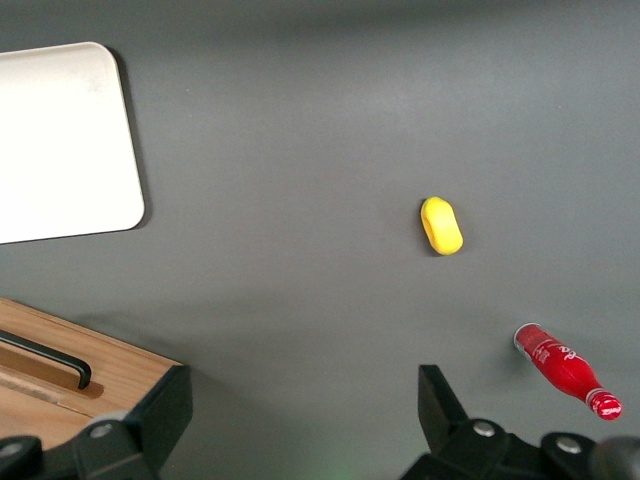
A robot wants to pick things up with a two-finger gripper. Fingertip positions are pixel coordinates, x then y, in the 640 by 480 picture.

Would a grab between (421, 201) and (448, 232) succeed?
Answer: No

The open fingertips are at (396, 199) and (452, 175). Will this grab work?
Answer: No

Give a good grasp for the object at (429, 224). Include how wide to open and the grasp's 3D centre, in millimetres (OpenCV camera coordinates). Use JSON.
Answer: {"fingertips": [[418, 232], [458, 218]], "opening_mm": 59, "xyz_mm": [163, -22, 550]}

